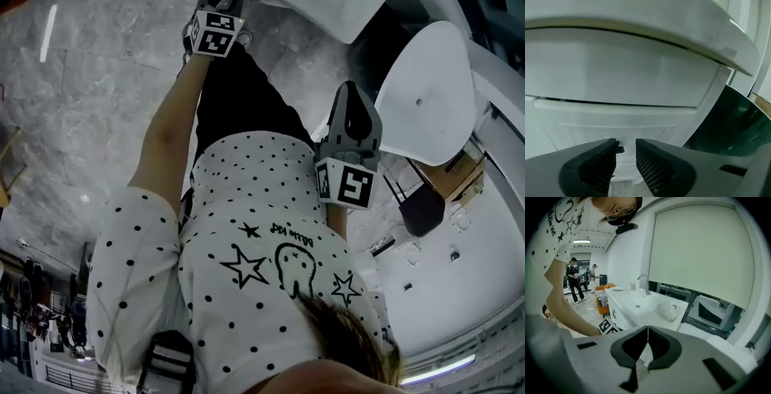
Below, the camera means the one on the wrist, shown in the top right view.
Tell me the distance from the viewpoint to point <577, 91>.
0.098 m
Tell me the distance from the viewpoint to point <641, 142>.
0.096 m
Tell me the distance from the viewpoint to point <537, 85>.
0.072 m
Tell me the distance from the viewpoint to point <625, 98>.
0.127 m
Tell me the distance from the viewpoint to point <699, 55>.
0.123 m
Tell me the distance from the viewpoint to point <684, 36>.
0.095 m
